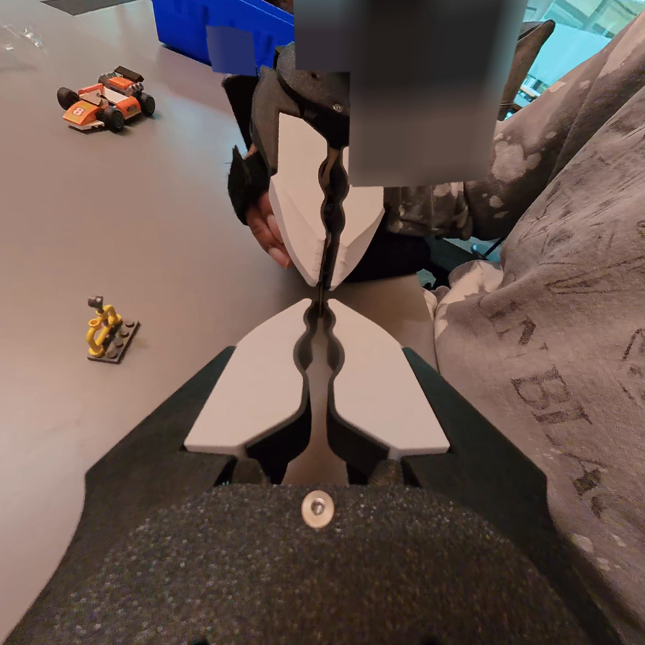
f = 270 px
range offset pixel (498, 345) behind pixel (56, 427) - 0.073 m
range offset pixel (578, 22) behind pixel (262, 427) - 3.960 m
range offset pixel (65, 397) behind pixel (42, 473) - 0.020 m
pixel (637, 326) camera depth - 0.147 m
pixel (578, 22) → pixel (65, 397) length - 7.144 m
